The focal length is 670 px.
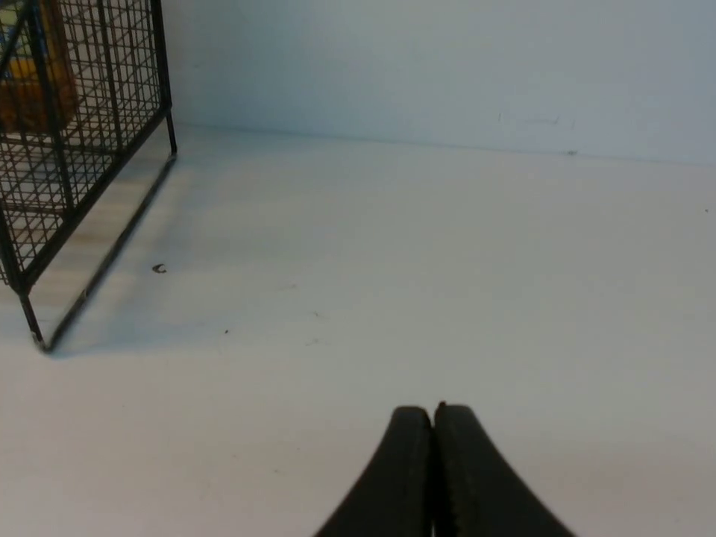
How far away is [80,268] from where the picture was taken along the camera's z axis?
1.371 ft

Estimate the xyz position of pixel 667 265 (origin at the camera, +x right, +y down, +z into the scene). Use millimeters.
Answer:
(210, -2, 446)

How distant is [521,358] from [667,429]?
8.1cm

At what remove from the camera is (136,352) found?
36.3 centimetres

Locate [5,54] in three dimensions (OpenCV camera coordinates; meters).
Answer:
(-0.146, -0.089, 0.297)

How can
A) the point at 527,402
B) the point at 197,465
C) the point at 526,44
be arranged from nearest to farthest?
the point at 197,465 < the point at 527,402 < the point at 526,44

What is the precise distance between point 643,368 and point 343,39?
0.340 metres

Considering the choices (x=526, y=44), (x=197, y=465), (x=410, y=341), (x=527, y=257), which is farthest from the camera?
(x=526, y=44)

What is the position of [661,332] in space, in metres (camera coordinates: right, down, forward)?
(0.179, 0.038, 0.388)

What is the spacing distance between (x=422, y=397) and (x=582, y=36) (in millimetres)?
338

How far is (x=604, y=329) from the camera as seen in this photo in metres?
0.389

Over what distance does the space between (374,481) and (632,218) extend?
46.0 cm

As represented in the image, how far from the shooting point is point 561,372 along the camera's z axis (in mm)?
358

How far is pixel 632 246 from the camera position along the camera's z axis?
1.522 feet

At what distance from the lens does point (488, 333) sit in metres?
0.382

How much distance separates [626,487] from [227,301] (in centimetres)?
23.6

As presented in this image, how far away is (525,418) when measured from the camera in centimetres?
33.0

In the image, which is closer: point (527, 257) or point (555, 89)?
point (527, 257)

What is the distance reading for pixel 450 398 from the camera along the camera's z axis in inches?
13.39

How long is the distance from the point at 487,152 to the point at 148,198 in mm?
278

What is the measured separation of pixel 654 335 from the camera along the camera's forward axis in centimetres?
38.5

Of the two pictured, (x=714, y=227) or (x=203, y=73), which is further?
(x=203, y=73)
